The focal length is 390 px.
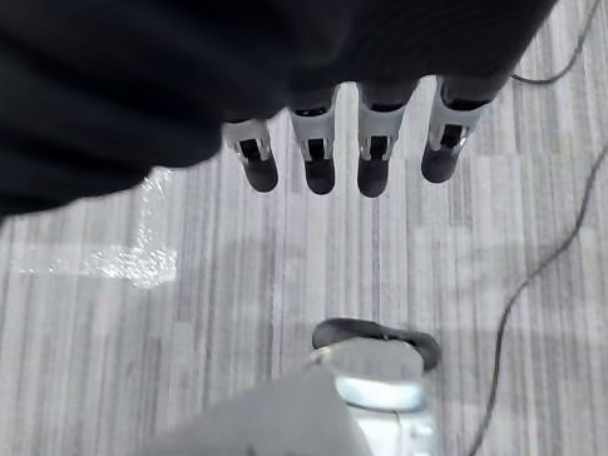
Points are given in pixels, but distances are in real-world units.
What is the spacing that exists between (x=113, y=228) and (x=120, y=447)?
345mm

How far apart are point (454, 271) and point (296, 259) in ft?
0.810

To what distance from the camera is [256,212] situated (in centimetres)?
65.3

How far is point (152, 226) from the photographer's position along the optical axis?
664 millimetres

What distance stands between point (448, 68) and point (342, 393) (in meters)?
0.141

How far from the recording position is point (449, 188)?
2.058 ft

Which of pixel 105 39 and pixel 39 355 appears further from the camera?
pixel 39 355

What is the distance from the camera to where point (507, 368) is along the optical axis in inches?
22.51

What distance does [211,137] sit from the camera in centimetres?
11.8

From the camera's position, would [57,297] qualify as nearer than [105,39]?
No

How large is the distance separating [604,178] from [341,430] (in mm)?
643

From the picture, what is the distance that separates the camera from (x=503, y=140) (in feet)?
2.053

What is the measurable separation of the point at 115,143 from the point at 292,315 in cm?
53.4

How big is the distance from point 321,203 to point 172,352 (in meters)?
0.333

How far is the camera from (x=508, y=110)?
24.90 inches

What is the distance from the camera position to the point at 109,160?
11.6 centimetres

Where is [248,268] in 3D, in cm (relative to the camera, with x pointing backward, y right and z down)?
(-63.8, -9.0, 6.6)

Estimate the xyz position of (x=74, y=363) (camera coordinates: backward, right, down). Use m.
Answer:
(-0.631, -0.363, 0.216)

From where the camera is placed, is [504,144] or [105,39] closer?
[105,39]

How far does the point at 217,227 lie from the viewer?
2.147ft

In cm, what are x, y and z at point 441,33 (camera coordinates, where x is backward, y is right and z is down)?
(-9.4, 3.3, -4.7)
